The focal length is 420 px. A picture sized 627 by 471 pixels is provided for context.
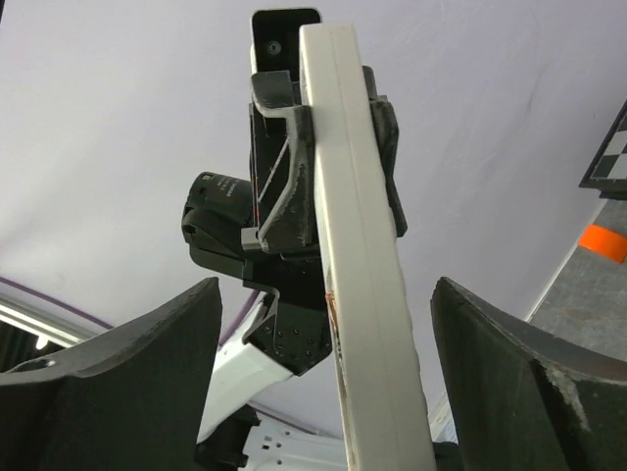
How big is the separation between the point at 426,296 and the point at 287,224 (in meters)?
0.598

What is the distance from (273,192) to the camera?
0.629 ft

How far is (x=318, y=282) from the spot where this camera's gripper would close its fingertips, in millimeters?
165

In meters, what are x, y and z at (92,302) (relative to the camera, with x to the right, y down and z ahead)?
(-0.399, 0.122, 0.781)

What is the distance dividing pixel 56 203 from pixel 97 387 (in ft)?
2.562

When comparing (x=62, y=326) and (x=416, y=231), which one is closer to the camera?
(x=416, y=231)

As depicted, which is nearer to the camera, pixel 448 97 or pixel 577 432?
pixel 577 432

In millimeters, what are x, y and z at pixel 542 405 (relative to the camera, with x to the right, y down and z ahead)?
(39, 29, 70)

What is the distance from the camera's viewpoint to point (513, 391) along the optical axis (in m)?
0.081

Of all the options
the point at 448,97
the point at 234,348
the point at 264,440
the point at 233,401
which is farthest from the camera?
the point at 448,97

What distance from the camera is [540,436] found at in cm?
7.1

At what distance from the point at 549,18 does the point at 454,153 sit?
0.754 feet

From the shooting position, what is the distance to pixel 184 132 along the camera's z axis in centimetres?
68.4

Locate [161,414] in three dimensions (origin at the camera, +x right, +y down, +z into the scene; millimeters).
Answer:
(-35, 41, 97)

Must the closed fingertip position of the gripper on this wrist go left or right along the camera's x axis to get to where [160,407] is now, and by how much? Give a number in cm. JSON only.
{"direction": "left", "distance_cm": 3.9}

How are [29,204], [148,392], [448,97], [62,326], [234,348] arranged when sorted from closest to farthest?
[148,392] < [234,348] < [448,97] < [29,204] < [62,326]

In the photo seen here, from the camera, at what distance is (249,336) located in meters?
0.340

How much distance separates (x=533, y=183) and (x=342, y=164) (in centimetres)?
63.4

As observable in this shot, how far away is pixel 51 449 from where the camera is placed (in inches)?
2.44

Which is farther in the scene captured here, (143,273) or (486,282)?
(143,273)

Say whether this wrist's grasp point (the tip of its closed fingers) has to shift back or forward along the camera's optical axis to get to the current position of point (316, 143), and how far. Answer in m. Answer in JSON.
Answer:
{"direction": "back", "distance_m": 0.018}

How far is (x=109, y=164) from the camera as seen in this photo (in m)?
0.709

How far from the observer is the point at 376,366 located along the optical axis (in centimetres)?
10.7

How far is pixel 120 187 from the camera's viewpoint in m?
0.718

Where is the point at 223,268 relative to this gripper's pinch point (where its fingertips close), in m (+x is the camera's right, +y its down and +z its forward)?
(-0.072, 0.007, 0.172)

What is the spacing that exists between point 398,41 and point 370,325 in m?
0.610

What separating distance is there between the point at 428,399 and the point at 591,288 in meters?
0.371
